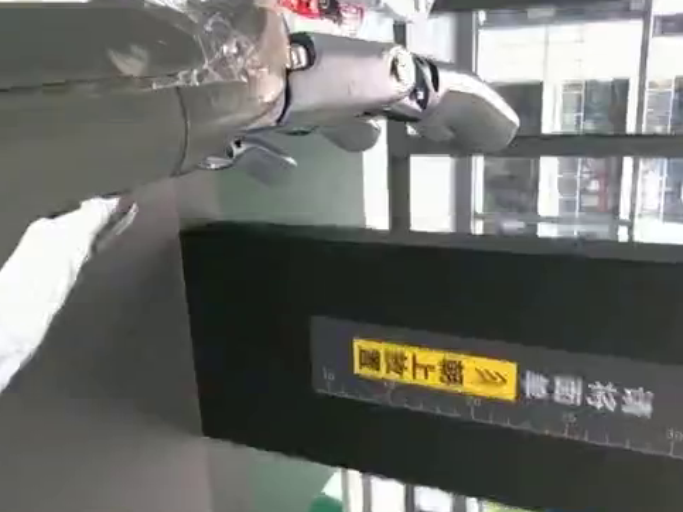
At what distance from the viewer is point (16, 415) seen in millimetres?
289

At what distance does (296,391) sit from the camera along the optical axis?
37.2 centimetres

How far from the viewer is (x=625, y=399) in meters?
0.284

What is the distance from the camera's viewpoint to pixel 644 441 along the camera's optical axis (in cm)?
28.4

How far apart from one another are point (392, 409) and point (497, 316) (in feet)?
0.277

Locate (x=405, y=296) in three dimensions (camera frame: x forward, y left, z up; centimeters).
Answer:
(32.5, -3.4, -2.1)

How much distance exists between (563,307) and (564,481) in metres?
0.091

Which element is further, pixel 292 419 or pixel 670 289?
pixel 292 419

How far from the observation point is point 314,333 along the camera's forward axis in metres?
0.356

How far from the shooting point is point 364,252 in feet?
1.083

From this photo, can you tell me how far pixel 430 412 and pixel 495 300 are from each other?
2.96 inches

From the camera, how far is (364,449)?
358 mm

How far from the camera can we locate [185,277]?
0.396m

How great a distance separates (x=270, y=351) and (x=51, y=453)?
12.9cm

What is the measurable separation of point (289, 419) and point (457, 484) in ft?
0.355

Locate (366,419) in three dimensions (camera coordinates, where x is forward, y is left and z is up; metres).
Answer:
(0.352, -0.015, -0.094)

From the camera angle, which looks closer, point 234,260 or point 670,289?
point 670,289

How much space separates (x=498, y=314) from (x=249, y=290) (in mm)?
150

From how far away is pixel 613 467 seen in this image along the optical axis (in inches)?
11.56

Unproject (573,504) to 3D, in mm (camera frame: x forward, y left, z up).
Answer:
(306, -117, -125)
